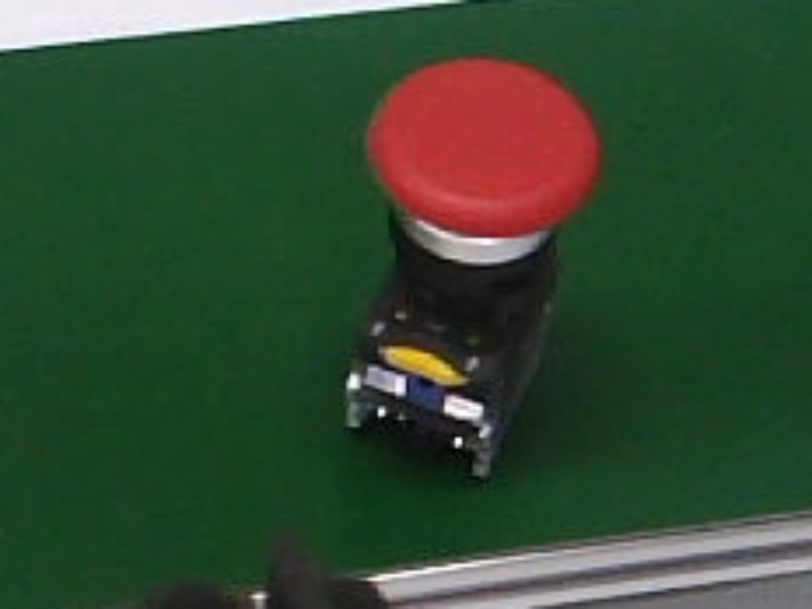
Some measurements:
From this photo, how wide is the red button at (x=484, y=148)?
about 3.8 centimeters
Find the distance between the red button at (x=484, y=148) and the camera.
about 28.1 centimeters
